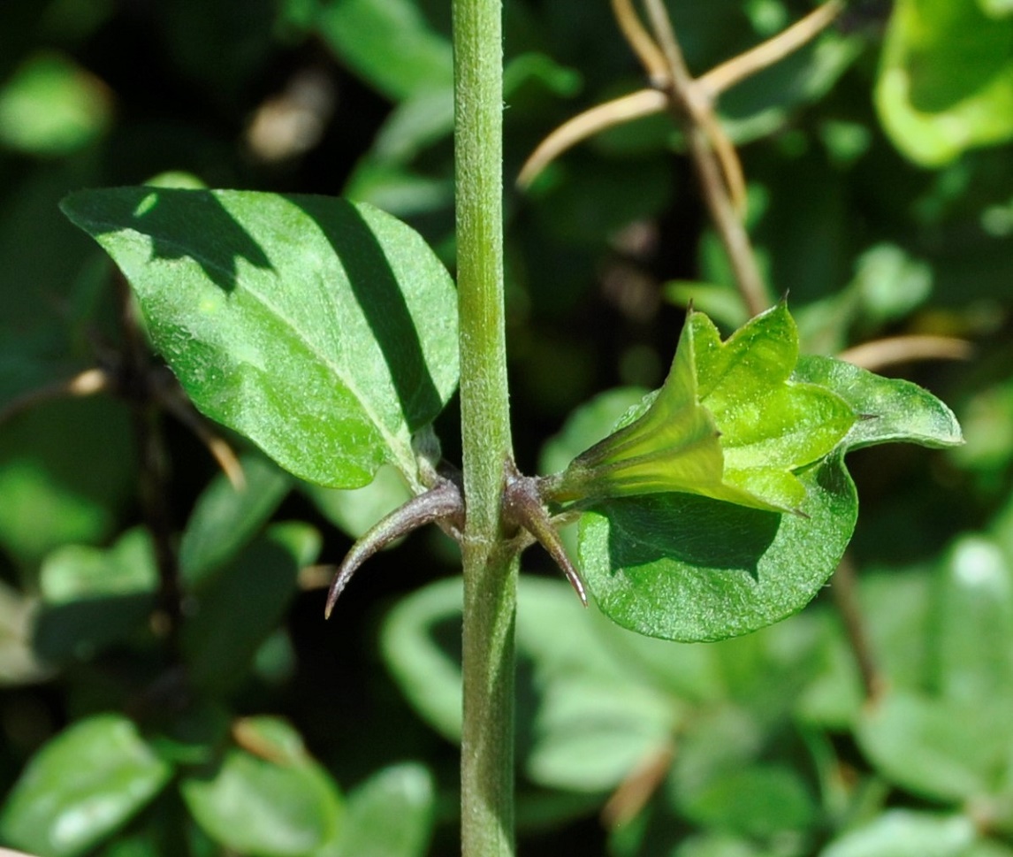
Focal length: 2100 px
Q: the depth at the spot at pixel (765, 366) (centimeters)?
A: It's about 13.2 centimeters away.
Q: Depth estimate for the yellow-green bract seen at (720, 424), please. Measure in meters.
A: Looks like 0.133 meters.
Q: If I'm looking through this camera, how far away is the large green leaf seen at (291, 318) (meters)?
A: About 0.137 meters from the camera.
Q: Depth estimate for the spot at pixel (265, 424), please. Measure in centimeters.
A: The depth is 13.5 centimeters.
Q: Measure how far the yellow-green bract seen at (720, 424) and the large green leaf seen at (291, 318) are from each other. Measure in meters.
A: Looks like 0.029 meters.
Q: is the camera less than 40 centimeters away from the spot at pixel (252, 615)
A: yes
